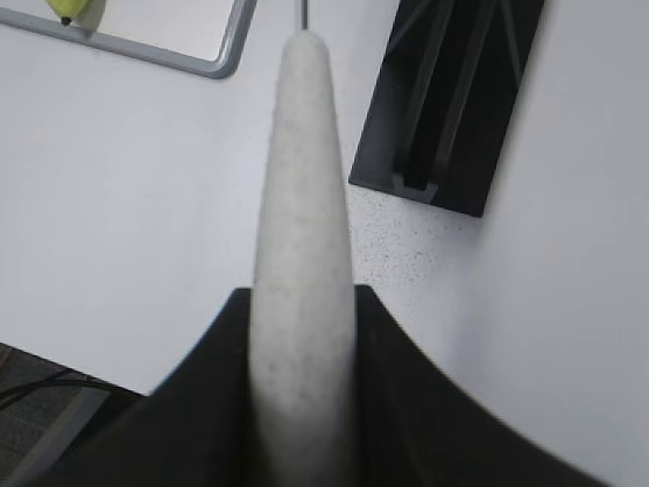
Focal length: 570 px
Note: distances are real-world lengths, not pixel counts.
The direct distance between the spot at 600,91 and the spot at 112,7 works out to 0.30 metres.
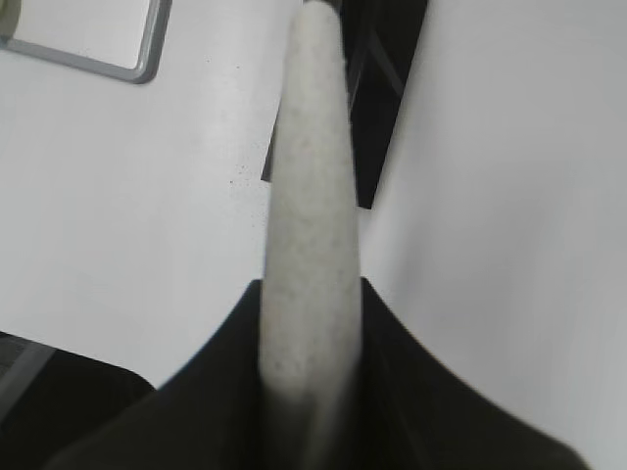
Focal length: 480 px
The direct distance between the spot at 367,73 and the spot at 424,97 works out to 0.11 metres.
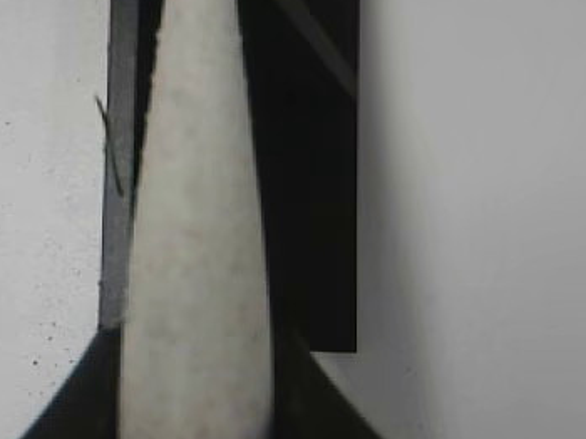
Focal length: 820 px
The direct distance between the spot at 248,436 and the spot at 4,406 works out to 0.19 metres.
